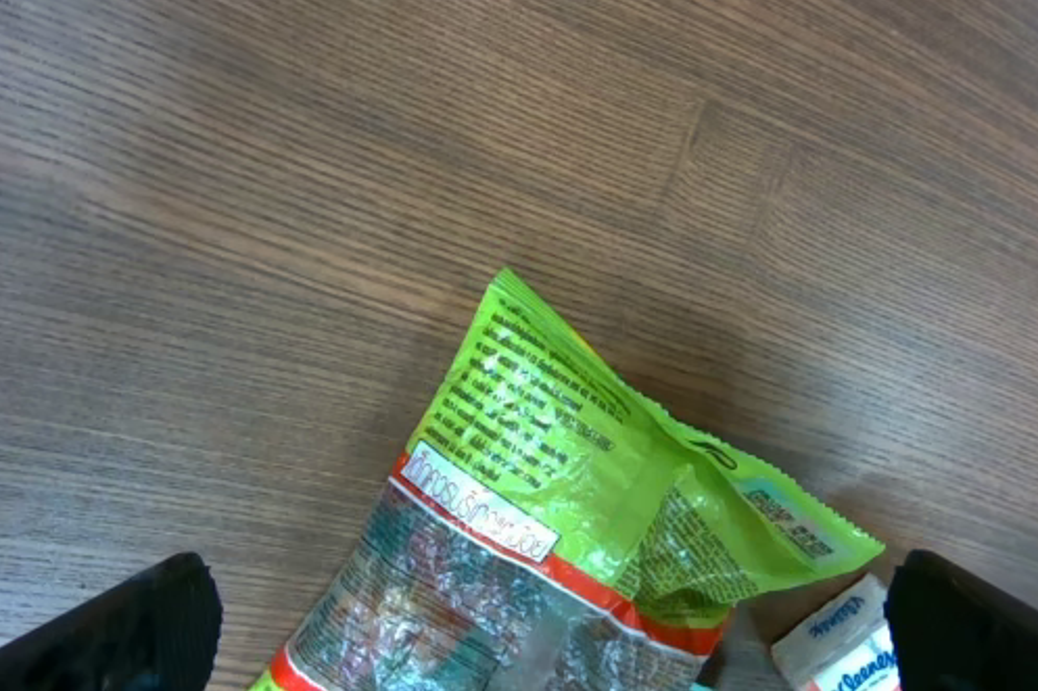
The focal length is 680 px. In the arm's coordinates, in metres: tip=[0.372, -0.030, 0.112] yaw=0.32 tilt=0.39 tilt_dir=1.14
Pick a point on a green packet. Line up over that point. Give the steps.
Green packet: pixel (577, 535)
Going straight down, the gripper lands at: (452, 401)
Offset right in the image ≈ 0.032 m
Offset up in the image ≈ -0.034 m
Image right, in the arm's axes = (cos(yaw), sin(yaw)) = (cos(0.32), sin(0.32)) = (0.949, 0.315)
Image up, in the arm's axes = (-sin(yaw), cos(yaw)) = (-0.315, 0.949)
Move = offset right × image right + offset up × image up = 0.032 × (0.949, 0.315) + (-0.034) × (-0.315, 0.949) = (0.041, -0.022) m
Target = tip + move = (0.372, -0.030) + (0.041, -0.022) = (0.413, -0.052) m
Distance to move = √(0.041² + (-0.022)²) = 0.047 m
Already lined up (within 0.02 m)? 0.047 ≥ 0.02, so no
